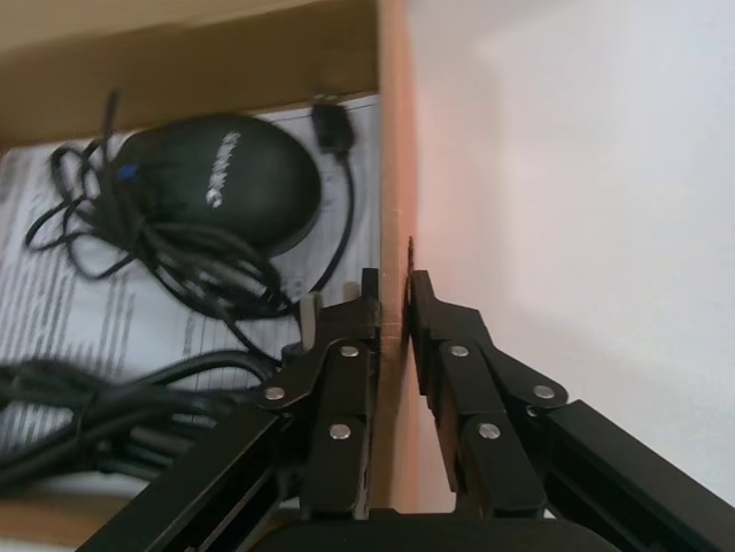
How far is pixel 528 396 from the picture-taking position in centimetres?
9.7

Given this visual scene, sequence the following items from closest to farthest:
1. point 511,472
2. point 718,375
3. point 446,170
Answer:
point 511,472 → point 718,375 → point 446,170

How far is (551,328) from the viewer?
0.177 metres

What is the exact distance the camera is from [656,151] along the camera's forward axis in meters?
0.180

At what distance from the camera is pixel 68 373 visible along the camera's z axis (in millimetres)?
201

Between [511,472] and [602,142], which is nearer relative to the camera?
[511,472]

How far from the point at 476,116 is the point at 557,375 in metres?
0.105

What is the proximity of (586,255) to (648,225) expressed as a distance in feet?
0.076

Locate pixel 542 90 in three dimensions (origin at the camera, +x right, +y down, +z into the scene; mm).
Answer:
(69, -73, 196)

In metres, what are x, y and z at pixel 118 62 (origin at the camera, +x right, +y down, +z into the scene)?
(-0.097, -0.083, 0.195)

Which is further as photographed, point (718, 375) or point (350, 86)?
point (350, 86)

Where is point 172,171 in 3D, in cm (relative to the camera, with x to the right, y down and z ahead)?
(-7.3, -3.9, 18.9)

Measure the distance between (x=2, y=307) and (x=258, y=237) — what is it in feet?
0.465

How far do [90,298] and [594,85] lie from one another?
0.747 ft

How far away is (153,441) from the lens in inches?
6.89

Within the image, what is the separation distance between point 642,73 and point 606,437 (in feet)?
0.519

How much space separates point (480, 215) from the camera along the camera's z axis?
0.192 metres

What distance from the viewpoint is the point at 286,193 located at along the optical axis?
18.7cm

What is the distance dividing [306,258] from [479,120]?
0.291 ft

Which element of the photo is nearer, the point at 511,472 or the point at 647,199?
the point at 511,472

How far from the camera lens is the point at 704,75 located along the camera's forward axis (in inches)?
7.13

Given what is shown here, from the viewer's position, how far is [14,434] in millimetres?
210

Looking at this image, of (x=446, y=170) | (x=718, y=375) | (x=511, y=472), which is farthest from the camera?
(x=446, y=170)
